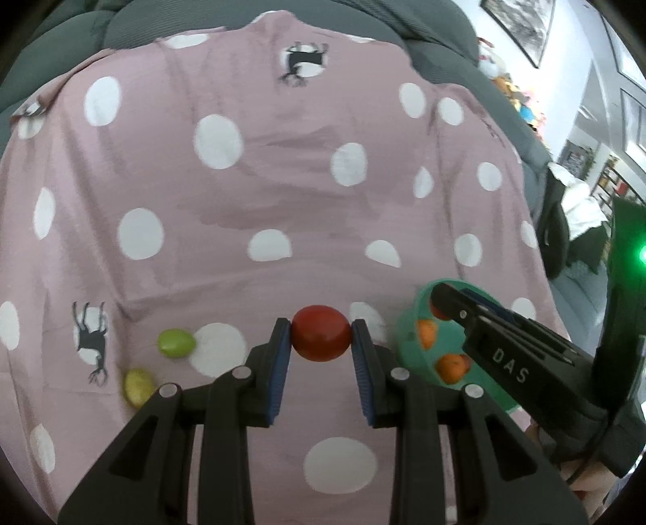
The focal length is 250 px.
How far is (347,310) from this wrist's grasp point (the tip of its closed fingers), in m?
0.167

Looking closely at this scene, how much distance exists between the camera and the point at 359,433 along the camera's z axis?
0.685 feet

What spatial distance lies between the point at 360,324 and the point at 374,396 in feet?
0.145

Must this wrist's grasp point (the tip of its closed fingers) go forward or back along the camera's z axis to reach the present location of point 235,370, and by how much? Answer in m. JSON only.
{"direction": "back", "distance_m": 0.053}

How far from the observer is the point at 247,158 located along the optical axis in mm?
288

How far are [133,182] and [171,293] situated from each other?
155 mm

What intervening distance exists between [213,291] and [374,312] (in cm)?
21.1

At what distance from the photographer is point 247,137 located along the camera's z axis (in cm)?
27.3

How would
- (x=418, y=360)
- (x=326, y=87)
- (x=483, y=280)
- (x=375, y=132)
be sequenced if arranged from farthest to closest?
(x=483, y=280) → (x=375, y=132) → (x=326, y=87) → (x=418, y=360)

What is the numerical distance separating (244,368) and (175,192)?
0.288m

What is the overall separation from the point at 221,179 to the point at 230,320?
0.180 m

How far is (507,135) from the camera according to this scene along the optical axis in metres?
0.654

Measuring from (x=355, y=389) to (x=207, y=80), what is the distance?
1.341 feet

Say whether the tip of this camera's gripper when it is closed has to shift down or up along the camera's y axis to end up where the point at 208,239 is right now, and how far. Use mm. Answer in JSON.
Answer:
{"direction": "up", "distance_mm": 70}

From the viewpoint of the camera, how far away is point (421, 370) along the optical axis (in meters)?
0.206

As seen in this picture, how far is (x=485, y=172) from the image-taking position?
445mm

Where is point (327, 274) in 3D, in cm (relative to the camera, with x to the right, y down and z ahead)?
(0.6, 1.3, 33.3)

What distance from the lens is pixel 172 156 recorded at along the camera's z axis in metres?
0.246

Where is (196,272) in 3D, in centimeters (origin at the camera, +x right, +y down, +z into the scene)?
(-16.1, 1.0, 28.7)

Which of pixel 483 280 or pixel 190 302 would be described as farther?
pixel 483 280

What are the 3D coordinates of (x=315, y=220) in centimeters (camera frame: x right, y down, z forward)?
(-1.2, -7.1, 39.2)

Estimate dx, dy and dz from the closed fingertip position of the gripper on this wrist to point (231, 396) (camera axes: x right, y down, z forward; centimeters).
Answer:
(-2.8, 0.6, -6.6)

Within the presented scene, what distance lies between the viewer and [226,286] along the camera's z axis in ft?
0.962

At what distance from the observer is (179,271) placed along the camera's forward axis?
0.903ft

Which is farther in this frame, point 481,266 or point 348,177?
point 481,266

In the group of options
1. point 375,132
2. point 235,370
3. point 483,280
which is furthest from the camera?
point 483,280

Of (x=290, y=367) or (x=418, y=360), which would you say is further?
(x=290, y=367)
